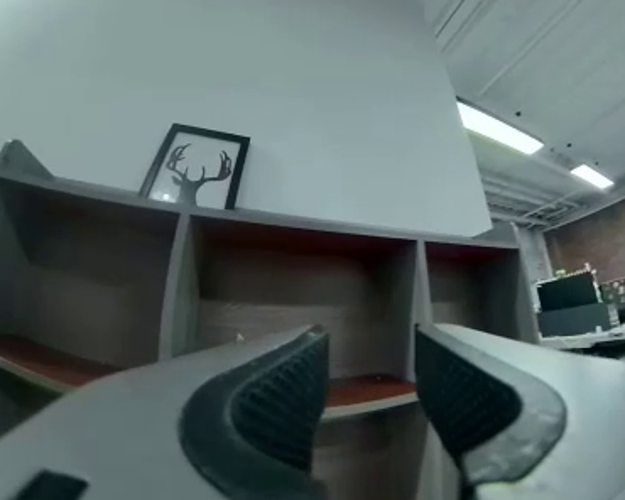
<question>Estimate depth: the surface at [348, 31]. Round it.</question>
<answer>66 cm</answer>
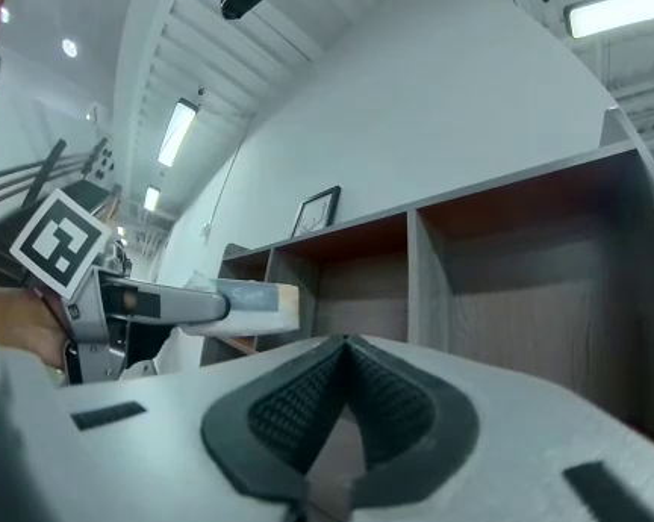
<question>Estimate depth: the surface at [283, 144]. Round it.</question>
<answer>104 cm</answer>
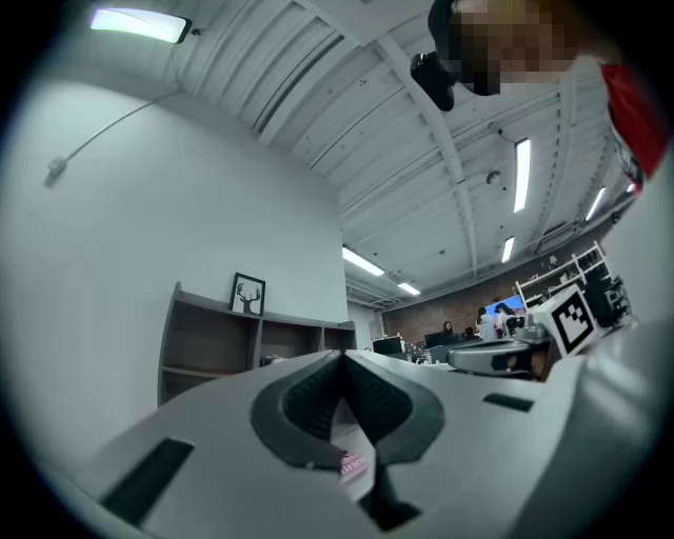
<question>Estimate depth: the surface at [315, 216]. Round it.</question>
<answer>130 cm</answer>
